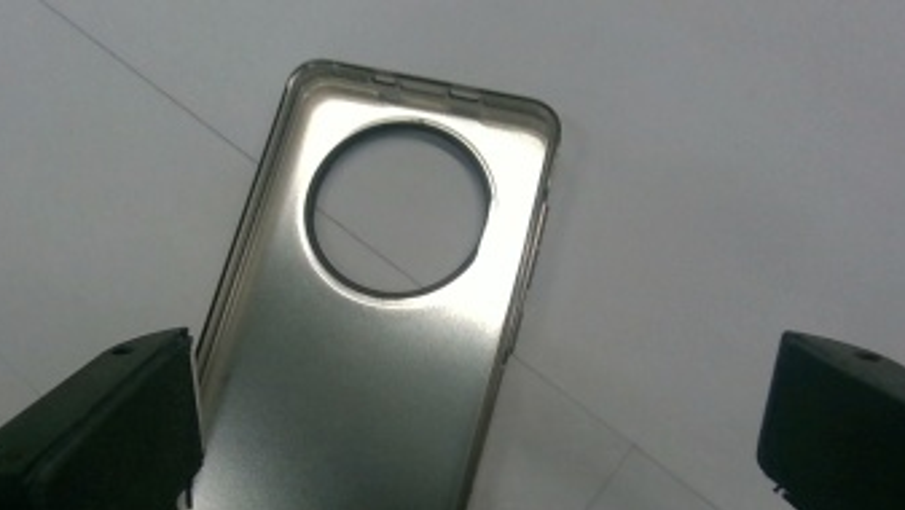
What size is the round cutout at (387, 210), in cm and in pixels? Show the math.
Actual span: about 5.1 cm
Opposite edges: (310, 210), (487, 210)
Span in the image = 487 - 310 = 177 px
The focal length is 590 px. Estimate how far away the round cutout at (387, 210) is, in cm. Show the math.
Depth = focal length * actual span / span in the image = 590 * 5.1 / 177 = 17.0 cm
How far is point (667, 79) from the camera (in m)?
0.170
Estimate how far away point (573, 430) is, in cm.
15.1
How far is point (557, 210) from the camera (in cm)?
16.4
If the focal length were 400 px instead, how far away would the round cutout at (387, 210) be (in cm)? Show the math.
Depth = focal length * actual span / span in the image = 400 * 5.1 / 177 = 11.5 cm
